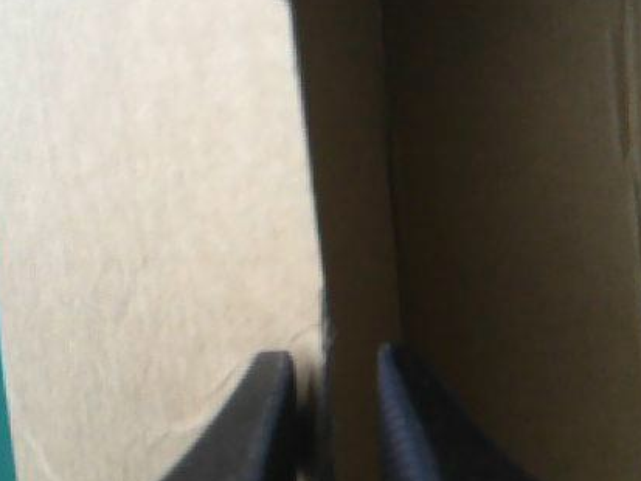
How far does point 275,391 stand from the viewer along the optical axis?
4.00 inches

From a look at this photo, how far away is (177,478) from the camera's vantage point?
0.083 m

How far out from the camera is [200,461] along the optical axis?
0.086 metres

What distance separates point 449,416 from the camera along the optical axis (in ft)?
0.309

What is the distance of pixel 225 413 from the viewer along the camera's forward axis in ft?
0.317
